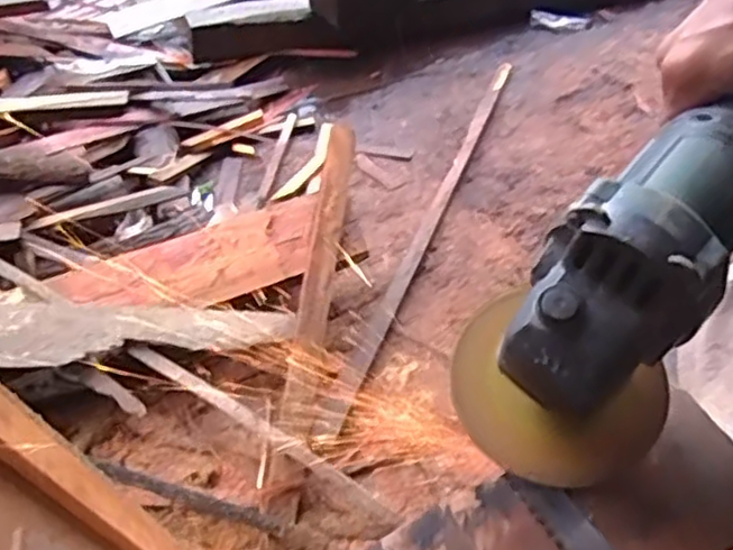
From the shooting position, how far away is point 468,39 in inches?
91.58

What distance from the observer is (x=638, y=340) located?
1.032ft

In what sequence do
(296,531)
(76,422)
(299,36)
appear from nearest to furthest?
(296,531) < (76,422) < (299,36)

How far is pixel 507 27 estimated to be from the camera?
2378 millimetres

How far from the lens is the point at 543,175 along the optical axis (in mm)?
1836

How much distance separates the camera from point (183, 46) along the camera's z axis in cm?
232.7

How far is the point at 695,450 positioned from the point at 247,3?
6.977 ft

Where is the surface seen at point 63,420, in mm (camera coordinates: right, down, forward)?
(-540, 259, 1357)

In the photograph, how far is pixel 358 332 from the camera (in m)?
1.485

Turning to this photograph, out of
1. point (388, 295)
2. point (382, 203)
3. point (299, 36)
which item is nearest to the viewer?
point (388, 295)

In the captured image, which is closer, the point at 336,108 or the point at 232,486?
the point at 232,486

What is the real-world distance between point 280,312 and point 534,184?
75.7cm

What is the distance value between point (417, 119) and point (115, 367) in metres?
1.068

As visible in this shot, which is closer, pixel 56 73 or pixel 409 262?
pixel 409 262

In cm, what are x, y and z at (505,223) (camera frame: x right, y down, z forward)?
(31.3, -11.5, 171.7)

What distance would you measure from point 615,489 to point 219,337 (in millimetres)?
1093

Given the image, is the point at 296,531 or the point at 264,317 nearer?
the point at 296,531

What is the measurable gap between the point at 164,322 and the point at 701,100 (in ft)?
3.775

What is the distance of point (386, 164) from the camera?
187.9 centimetres

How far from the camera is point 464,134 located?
1938 mm

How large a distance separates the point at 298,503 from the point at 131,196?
2.518 feet

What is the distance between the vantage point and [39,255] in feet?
4.959

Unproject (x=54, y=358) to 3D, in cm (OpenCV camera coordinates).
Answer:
(-53.2, 14.3, 129.8)
